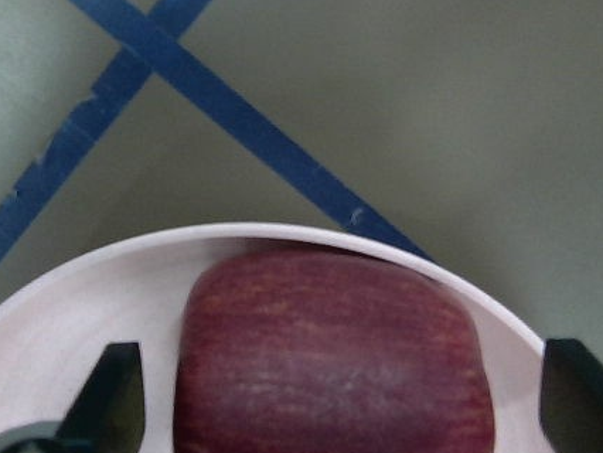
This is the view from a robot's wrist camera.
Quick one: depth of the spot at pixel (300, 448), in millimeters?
121 millimeters
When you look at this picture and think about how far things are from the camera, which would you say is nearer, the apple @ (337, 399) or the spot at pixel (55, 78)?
The apple @ (337, 399)
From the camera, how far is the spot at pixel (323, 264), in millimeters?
141 millimeters
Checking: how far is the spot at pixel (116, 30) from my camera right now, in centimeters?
16.4 centimeters
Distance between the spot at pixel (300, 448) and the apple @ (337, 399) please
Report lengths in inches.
0.4 inches
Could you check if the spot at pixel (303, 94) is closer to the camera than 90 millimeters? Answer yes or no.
No
